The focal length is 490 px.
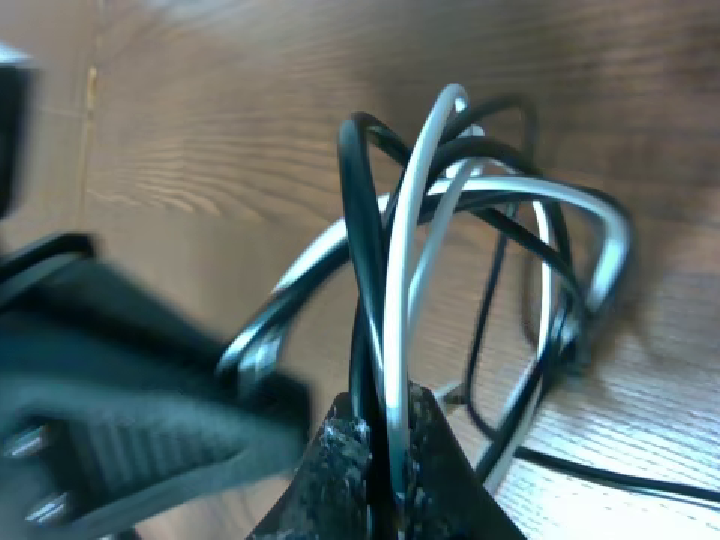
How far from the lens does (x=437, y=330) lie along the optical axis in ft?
0.859

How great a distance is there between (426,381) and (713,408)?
13.1 centimetres

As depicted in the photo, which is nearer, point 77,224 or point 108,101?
point 108,101

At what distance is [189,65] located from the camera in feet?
1.721

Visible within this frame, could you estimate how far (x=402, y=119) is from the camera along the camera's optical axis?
28.9 centimetres

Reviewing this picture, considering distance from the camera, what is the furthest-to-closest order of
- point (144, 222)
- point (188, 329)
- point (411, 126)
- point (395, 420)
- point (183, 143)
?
point (144, 222) → point (183, 143) → point (411, 126) → point (188, 329) → point (395, 420)

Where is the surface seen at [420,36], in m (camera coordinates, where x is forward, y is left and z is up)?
(0.282, -0.036, 0.136)

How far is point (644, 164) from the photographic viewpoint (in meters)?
0.190

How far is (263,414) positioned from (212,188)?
385mm

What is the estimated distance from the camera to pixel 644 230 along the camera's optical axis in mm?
189

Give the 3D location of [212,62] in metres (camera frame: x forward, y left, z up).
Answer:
(0.485, 0.146, 0.207)

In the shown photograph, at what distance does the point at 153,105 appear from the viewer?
0.599 m

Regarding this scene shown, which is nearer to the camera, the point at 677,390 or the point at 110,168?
the point at 677,390

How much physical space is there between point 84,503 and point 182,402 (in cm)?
4.0

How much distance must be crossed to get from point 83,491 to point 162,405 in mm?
34

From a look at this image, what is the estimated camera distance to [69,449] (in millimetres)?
115

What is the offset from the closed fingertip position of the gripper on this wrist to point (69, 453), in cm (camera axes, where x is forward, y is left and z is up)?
(2.1, 7.0, -0.9)

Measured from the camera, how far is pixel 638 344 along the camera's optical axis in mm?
189

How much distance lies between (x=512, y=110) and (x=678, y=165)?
0.081 metres

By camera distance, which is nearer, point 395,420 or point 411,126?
point 395,420

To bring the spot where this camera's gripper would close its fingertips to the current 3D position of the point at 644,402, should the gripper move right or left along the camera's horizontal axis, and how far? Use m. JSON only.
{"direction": "right", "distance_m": 0.109}

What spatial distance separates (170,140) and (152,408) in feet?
1.654

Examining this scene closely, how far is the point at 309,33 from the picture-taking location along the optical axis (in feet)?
1.196

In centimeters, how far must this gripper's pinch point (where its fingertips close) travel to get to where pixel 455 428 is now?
16.9

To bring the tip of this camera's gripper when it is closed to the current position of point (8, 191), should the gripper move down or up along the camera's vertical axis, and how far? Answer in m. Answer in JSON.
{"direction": "up", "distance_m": 0.054}

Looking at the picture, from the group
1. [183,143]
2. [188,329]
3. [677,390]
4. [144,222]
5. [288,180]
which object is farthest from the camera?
[144,222]

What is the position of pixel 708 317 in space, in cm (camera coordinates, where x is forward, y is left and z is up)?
(17.2, -12.6, -1.7)
